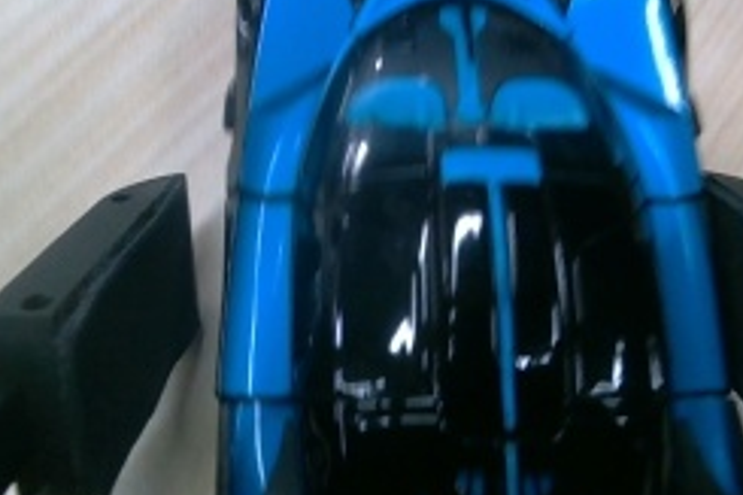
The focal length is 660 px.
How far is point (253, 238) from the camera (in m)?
0.076
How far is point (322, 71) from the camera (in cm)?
8.3
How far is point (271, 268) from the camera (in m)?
0.075
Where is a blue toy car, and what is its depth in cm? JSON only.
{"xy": [474, 387], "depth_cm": 6.9}
